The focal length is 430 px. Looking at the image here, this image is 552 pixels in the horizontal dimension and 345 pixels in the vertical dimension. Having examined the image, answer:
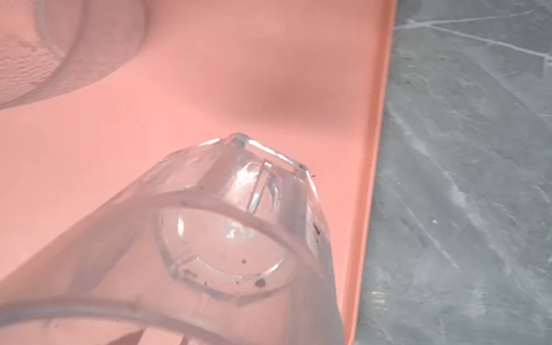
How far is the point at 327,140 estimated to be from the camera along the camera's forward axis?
253 millimetres

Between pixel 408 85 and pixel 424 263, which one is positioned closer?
pixel 408 85

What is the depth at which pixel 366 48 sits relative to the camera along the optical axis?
0.241 metres

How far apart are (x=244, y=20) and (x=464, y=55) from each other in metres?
0.131

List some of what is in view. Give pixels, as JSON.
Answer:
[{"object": "clear faceted tumbler", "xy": [125, 304]}]

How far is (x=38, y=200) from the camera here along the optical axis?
0.266 m

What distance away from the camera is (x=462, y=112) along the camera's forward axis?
250 mm

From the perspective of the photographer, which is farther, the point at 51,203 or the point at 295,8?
the point at 51,203

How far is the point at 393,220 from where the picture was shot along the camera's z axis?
266 millimetres

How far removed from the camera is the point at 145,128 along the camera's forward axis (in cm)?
25.6

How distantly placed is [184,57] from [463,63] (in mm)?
162

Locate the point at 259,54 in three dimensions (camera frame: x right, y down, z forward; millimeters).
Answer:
(-7, -62, 245)

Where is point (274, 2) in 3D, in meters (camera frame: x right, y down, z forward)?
(0.001, -0.088, 0.239)

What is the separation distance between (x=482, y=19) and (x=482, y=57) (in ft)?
0.069

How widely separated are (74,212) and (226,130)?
0.094 metres

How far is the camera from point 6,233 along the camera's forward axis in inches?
10.65

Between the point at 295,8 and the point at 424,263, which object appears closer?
the point at 295,8

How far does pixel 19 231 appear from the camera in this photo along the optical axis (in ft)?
0.887
